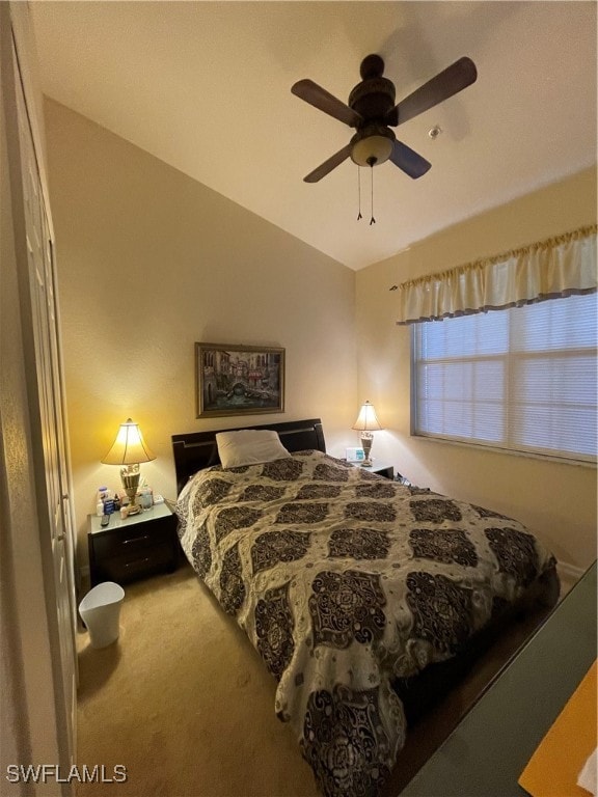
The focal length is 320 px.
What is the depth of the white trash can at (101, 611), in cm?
176.2
